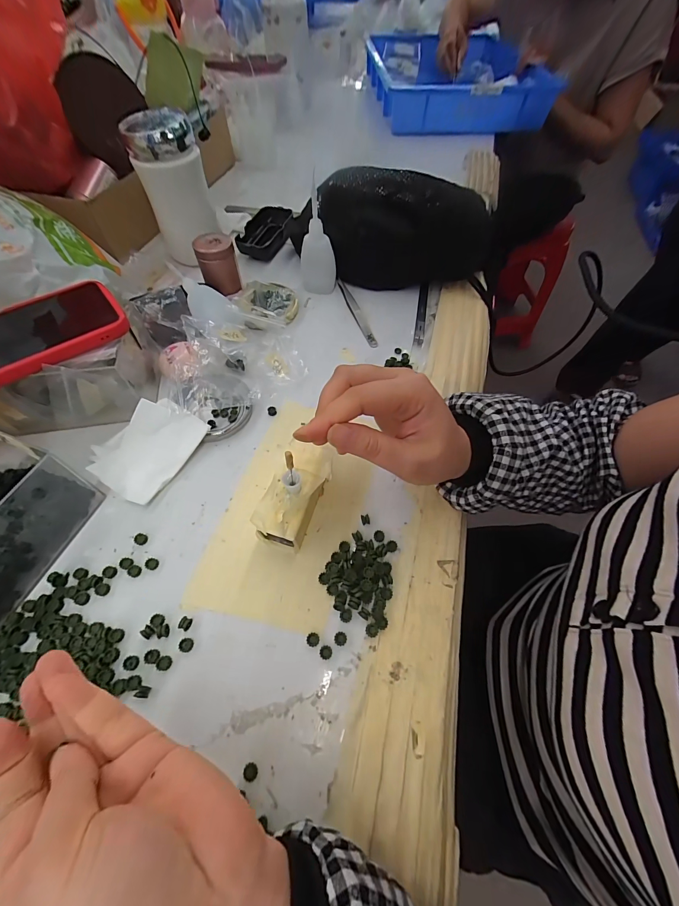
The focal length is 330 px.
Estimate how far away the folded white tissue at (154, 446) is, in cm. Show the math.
Edge pixels: (184, 409), (109, 489)
Physical size across the line of sight ~ 9.7 cm
Size in the image = sqrt((184 - 109)**2 + (489 - 409)**2) = 110 px
Distance = focal length * physical size / size in the image = 330 * 9.7 / 110 = 29.1 cm
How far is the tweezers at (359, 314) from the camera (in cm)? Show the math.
Edge pixels: (338, 279), (376, 347)
Physical size across the line of sight ~ 9.8 cm
Size in the image = sqrt((376 - 338)**2 + (347 - 279)**2) = 78 px
Distance = focal length * physical size / size in the image = 330 * 9.8 / 78 = 41.5 cm
